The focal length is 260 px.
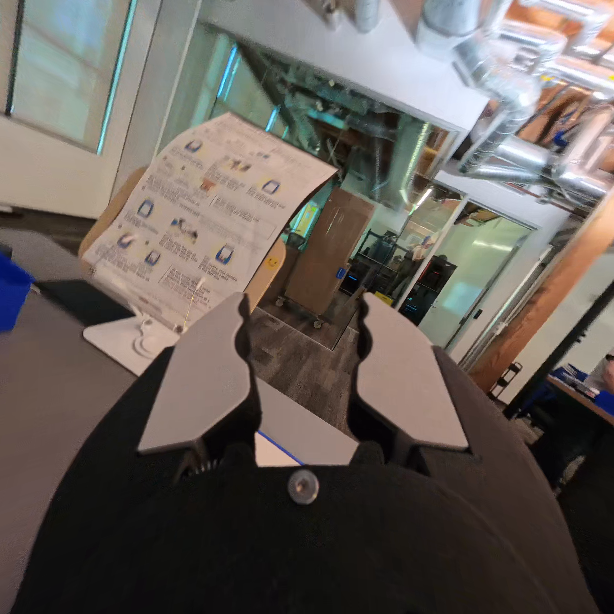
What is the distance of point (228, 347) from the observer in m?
0.091

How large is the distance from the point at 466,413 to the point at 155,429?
0.080 metres

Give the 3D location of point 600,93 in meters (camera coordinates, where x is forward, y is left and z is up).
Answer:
(2.088, -2.376, 1.728)

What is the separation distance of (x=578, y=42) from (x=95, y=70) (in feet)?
13.059

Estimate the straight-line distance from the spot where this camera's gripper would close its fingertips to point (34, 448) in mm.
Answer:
404

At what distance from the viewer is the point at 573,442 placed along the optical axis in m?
1.935

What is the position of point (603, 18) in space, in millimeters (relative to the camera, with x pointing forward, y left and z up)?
(1615, -1858, 1807)

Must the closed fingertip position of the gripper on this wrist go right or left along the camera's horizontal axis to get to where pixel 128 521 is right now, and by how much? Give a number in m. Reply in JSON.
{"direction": "left", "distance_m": 0.030}

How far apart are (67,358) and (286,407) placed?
41.5cm

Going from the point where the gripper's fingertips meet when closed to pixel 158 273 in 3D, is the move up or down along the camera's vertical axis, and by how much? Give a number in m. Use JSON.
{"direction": "up", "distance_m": 0.052}

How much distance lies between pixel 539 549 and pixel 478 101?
3.105 meters

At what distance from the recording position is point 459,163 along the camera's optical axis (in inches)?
115.36

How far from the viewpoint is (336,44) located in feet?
7.729

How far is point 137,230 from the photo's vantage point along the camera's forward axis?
1.523 ft

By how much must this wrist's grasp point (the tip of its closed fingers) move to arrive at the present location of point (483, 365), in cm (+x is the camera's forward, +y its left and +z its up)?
(234.7, -170.7, -57.4)

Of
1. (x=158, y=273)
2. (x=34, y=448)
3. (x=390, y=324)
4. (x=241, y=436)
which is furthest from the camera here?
(x=158, y=273)

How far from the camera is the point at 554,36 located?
5.636ft

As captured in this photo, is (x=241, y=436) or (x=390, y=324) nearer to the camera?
(x=241, y=436)

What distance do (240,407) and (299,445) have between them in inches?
19.78

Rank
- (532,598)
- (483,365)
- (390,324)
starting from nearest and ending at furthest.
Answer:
(532,598), (390,324), (483,365)

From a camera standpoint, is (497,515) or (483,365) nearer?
(497,515)

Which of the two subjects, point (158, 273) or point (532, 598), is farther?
point (158, 273)

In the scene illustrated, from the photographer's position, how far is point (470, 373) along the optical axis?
101.85 inches

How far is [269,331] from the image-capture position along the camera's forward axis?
2.658m

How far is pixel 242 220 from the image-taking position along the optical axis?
1.479ft

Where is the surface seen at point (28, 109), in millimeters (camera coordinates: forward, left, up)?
(2199, 2379, 1683)

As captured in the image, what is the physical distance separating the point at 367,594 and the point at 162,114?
12.431ft
